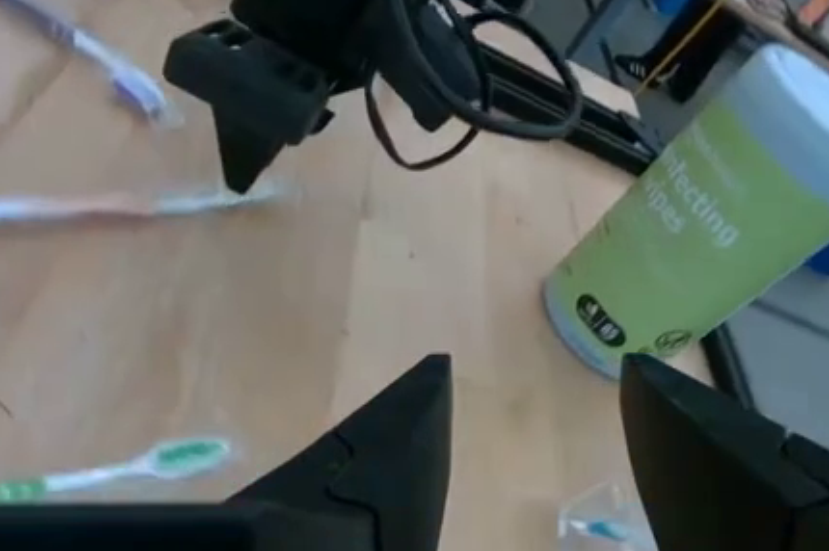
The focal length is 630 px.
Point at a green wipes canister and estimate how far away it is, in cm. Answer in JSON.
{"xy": [787, 162], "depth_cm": 31.1}
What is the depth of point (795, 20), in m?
2.39
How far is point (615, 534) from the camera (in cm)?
35.3
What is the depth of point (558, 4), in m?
3.12
